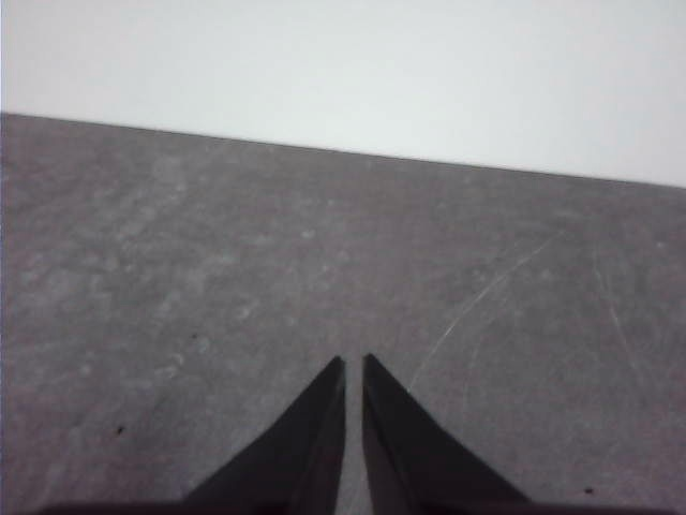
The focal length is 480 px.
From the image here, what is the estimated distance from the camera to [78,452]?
0.801 ft

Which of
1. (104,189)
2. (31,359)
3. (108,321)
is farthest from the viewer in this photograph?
(104,189)

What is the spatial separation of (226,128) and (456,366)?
20.08 inches

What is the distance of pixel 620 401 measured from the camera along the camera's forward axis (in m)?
0.32

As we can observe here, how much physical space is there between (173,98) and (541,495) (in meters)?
0.65

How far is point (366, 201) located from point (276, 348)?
10.89 inches

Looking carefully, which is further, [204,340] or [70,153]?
[70,153]

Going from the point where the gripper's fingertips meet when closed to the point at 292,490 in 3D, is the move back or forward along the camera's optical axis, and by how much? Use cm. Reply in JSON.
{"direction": "back", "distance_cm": 5.4}

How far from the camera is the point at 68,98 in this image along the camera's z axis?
2.239ft

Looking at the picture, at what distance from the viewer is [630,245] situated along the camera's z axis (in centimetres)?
53.5

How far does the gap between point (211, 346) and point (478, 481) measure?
0.28m

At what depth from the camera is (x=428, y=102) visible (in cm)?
66.1

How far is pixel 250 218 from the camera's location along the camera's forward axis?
1.617 feet

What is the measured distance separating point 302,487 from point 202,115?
0.69 metres

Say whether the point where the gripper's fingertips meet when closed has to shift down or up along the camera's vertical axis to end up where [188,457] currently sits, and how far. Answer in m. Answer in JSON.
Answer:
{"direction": "down", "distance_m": 0.074}

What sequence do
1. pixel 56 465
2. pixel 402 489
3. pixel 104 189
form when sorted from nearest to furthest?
pixel 402 489 < pixel 56 465 < pixel 104 189

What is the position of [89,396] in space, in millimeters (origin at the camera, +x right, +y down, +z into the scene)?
(-149, 80, 276)

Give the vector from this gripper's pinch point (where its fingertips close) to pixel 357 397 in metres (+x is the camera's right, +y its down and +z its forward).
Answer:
(0.003, 0.057, 0.174)

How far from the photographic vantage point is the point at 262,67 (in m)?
0.65

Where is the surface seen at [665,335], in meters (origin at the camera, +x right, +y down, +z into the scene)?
(0.252, 0.064, 0.391)

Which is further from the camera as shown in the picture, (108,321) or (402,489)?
(108,321)

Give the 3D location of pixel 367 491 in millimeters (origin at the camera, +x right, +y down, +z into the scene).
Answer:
(8, 119, 245)

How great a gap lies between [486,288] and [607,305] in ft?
0.34

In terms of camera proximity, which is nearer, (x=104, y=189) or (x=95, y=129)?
(x=104, y=189)

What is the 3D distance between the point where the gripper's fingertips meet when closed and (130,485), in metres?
0.17

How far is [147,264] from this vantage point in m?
0.40

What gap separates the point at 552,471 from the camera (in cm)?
26.6
